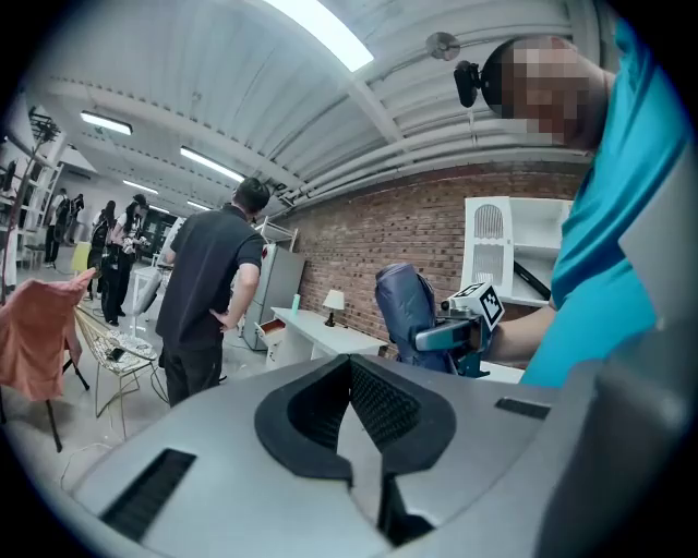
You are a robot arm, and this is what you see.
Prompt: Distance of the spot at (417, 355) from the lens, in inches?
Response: 8.0

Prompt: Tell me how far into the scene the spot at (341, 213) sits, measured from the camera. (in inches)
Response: 88.3

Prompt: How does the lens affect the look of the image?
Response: It is a wide fisheye view with curved lines and dark corners.

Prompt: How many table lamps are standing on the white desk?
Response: One

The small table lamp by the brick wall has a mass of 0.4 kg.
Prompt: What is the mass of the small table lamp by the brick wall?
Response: The small table lamp has a mass of 0.4 kg.

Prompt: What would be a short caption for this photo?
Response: People in a brick-walled workshop

